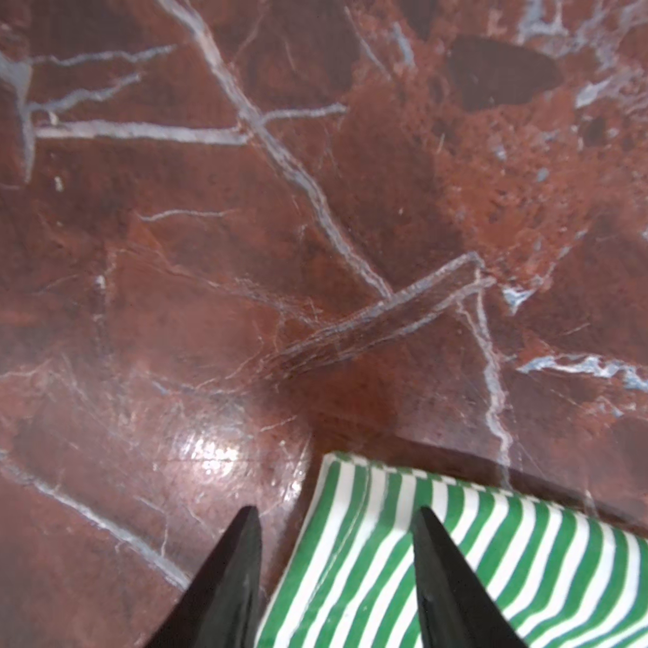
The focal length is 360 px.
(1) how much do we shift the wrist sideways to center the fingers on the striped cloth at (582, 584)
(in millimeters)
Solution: From here, 73 mm right.
